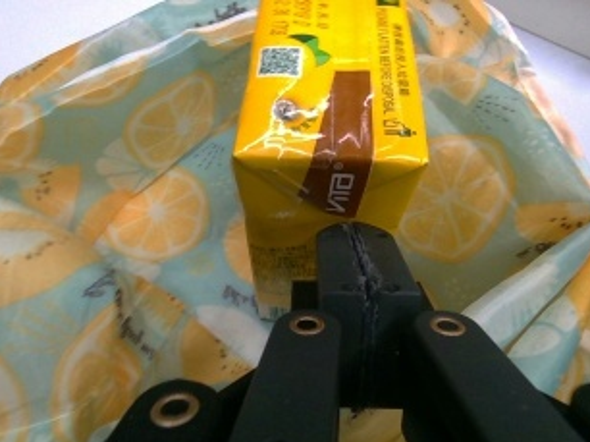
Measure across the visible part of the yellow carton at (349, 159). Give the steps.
Actual span ≈ 4.0 cm
Edges: (234, 159), (427, 159)
Span in the image = 427 − 234 = 193 px
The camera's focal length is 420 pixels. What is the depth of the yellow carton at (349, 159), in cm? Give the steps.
Distance = focal length × actual span ÷ span in the image = 420 × 4.0 ÷ 193 = 8.7 cm
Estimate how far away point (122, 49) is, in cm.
16.1
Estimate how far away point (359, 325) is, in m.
0.078
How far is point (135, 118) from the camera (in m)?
0.161
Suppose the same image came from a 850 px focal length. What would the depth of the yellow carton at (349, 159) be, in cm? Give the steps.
Distance = focal length × actual span ÷ span in the image = 850 × 4.0 ÷ 193 = 17.6 cm
